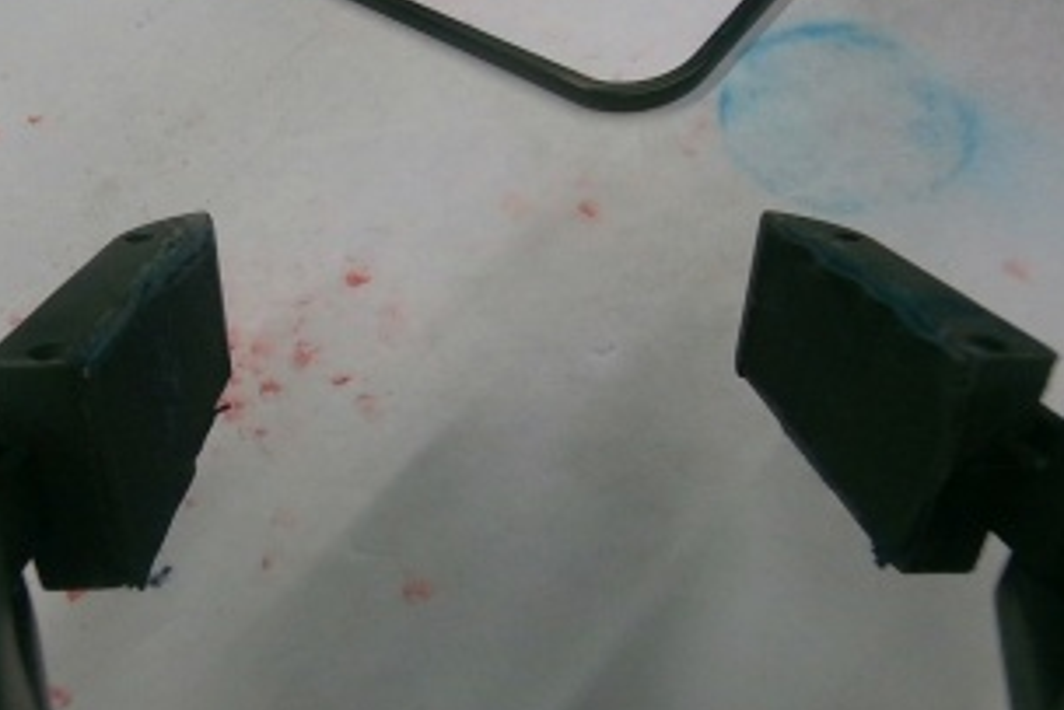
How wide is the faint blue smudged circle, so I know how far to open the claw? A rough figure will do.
2 inches

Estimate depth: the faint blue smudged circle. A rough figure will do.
6 inches

